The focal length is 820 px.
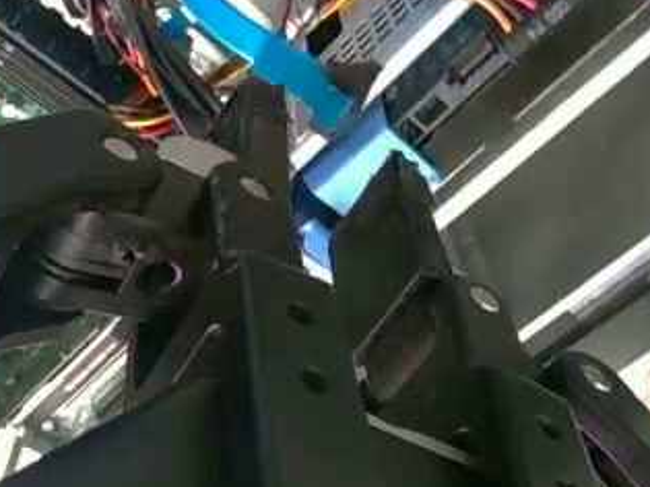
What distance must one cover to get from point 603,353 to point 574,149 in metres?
0.093

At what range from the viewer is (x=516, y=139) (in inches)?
8.45

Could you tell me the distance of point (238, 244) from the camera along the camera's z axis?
0.331ft

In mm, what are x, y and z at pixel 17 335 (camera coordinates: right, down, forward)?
(-38, 11, 99)

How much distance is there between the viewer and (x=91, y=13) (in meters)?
0.271

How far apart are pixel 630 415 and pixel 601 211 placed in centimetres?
15.1

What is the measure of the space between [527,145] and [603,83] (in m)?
0.024

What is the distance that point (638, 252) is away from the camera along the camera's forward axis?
222 millimetres

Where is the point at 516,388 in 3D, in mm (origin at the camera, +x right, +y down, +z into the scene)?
(22, 17, 98)

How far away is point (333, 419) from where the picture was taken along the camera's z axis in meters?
0.077

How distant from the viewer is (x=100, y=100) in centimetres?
31.3

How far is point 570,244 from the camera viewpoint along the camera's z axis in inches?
10.18

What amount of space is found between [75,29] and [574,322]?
0.717 ft

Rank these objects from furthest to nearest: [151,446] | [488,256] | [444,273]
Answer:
[488,256] → [444,273] → [151,446]

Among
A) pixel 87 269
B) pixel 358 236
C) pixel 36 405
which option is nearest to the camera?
pixel 87 269

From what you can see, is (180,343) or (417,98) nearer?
(180,343)

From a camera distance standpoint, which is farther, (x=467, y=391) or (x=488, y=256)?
(x=488, y=256)

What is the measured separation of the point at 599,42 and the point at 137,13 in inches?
5.85

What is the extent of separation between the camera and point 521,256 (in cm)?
28.3

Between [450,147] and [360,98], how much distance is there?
0.059 m

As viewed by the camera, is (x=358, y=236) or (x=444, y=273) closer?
(x=444, y=273)

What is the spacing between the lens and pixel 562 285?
24.4 cm

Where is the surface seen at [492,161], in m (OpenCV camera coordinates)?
(0.043, -0.022, 0.217)
